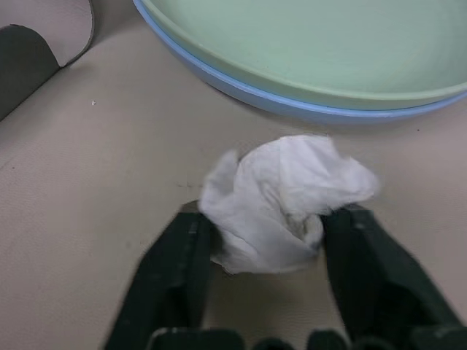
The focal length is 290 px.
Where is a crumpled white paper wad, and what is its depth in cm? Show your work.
Pixel: (284, 189)
Edge pixels: (215, 262), (332, 140)
Size in pixels = √((332 - 215)² + (262 - 140)²) = 169 px
True size ≈ 5.3 cm
Depth = focal length · true size / size in pixels = 290 · 5.3 / 169 = 9.1 cm
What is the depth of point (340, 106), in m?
0.10
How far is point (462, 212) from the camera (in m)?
0.12
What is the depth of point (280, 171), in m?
0.09
